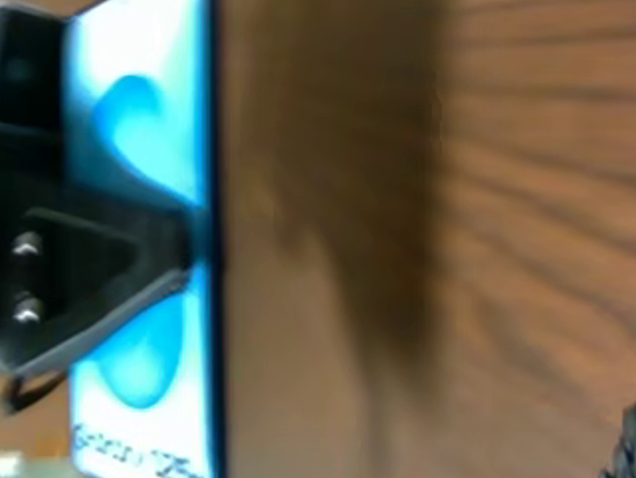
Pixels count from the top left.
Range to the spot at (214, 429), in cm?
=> 17.7 cm
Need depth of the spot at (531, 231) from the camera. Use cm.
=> 15.2 cm
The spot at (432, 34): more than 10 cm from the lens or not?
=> yes
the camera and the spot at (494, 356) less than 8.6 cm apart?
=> no
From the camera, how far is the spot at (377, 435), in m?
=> 0.208 m
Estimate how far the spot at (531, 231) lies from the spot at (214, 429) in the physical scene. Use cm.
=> 9.9 cm
